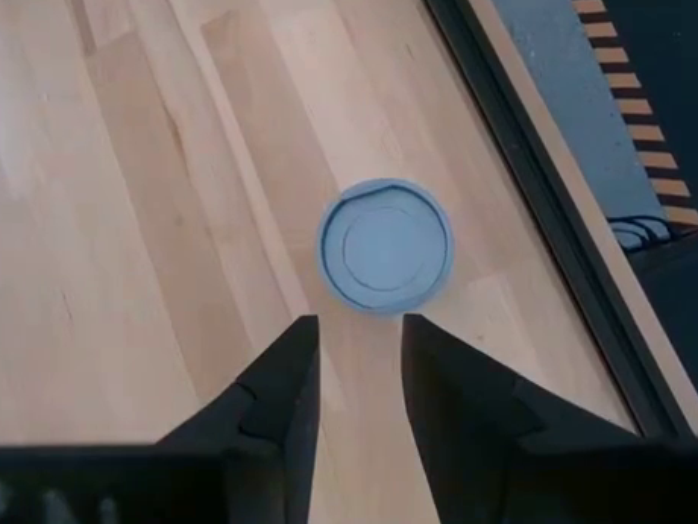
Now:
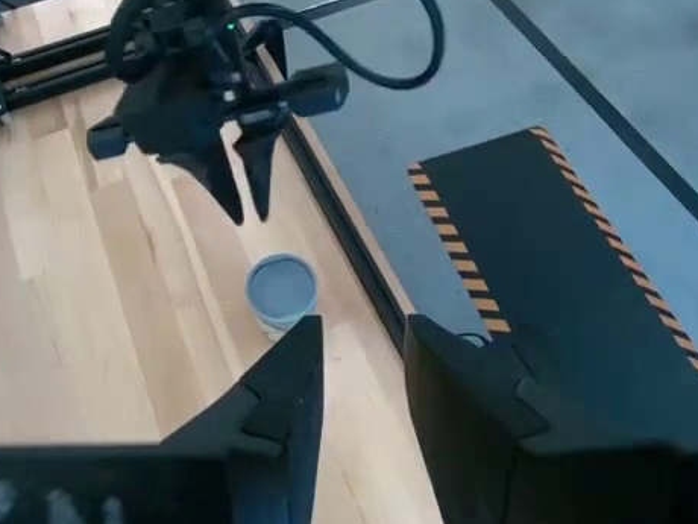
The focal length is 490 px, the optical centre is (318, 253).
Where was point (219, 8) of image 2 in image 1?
out of view
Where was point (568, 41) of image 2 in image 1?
out of view
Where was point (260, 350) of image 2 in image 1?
[348, 315]
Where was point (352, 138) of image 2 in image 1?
out of view
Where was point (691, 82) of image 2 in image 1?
out of view
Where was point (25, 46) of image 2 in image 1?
out of view
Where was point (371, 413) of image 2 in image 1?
hidden
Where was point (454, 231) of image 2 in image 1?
[622, 62]
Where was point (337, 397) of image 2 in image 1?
hidden
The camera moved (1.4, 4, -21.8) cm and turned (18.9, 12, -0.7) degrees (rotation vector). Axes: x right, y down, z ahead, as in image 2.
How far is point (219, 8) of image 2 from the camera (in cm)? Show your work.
Same point in image 1: out of view, so can't triangulate
Estimated depth ≈ 29.8 cm
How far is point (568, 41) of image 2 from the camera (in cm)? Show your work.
Same point in image 1: out of view, so can't triangulate
Estimated depth ≈ 180.9 cm
